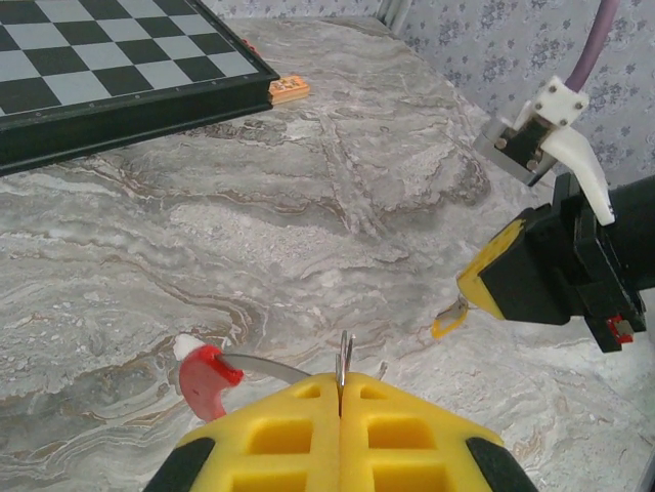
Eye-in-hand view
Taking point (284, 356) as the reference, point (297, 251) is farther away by 6.3 cm.
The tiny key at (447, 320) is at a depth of 32.6 cm.
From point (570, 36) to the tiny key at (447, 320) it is 54.9 cm.
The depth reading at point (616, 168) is 62.2 cm.
